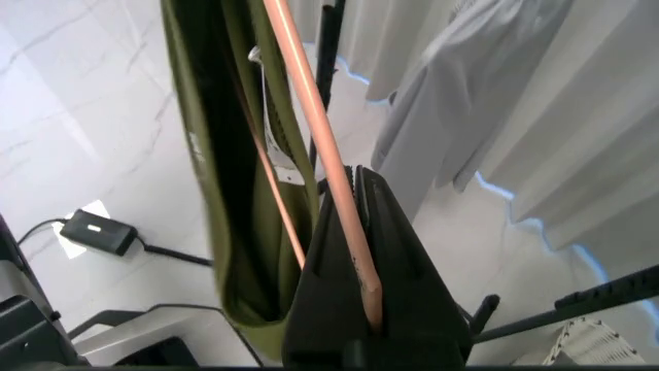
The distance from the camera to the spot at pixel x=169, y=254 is 1113 millimeters.
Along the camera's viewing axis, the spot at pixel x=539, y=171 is 1231 millimeters out.
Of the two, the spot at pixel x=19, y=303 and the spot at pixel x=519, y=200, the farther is the spot at pixel x=519, y=200.
